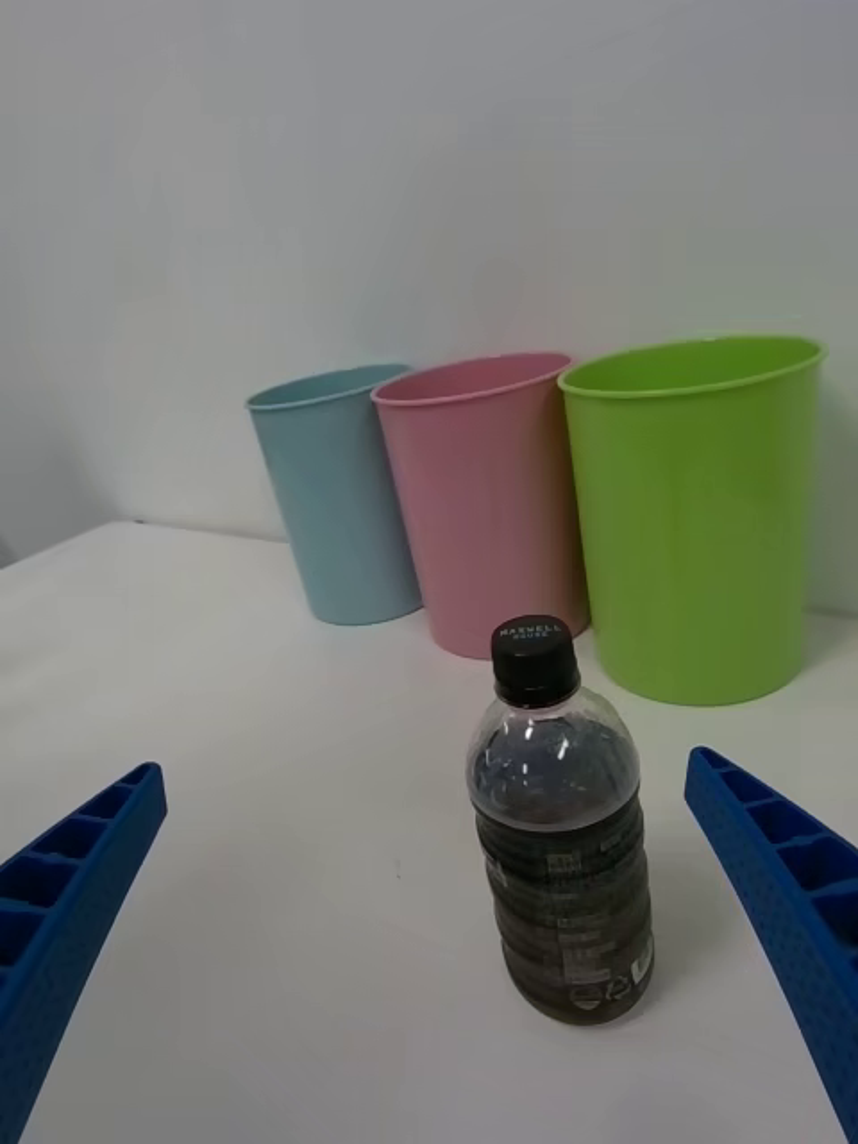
Prompt: The bottle @ (558, 826) width?
(a) 1 centimeter
(b) 3 centimeters
(c) 7 centimeters
(d) 2 centimeters
Response: c

